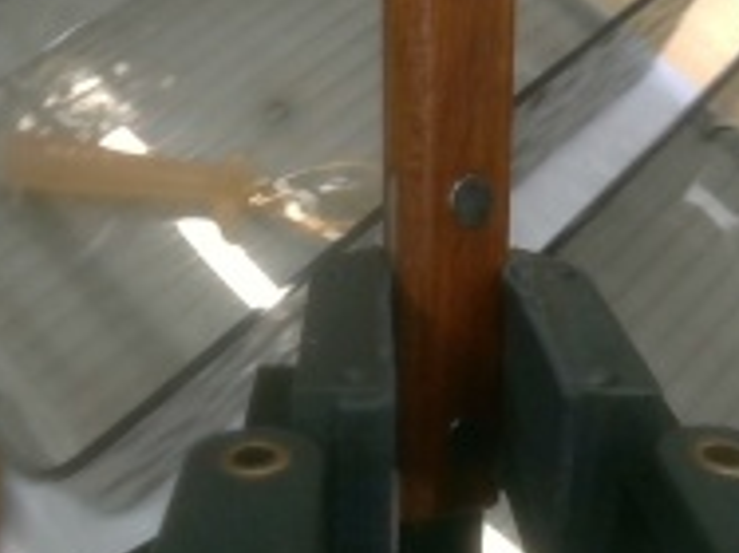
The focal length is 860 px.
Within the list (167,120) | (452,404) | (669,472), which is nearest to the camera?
(669,472)

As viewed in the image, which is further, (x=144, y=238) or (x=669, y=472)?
(x=144, y=238)

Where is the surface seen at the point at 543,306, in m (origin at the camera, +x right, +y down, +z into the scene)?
(0.017, 0.003, 0.084)

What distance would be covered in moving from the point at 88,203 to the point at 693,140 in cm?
21.6

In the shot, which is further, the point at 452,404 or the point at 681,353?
the point at 681,353

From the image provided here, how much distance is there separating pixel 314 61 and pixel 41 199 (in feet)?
0.355

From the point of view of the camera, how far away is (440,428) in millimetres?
91

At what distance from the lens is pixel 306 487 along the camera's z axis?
65mm

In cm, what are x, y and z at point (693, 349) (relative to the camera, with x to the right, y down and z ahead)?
(10.7, 2.4, 28.5)

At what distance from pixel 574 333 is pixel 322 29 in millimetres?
262

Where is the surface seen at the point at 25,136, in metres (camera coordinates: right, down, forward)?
(-0.111, -0.045, 0.275)

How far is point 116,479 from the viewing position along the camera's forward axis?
21.8cm

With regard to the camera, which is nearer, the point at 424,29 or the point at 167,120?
the point at 424,29

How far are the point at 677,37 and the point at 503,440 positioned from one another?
288 millimetres

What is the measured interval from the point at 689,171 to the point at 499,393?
0.805ft

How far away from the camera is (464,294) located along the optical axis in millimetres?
89

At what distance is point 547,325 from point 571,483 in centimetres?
1.5

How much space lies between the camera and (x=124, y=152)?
280mm

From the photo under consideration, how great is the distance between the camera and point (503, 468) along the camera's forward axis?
0.300 ft

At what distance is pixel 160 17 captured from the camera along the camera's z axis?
1.038 ft

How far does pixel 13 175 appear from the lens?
0.276 m

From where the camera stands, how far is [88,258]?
279 millimetres

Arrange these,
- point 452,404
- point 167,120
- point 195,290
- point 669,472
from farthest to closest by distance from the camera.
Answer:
point 167,120 → point 195,290 → point 452,404 → point 669,472
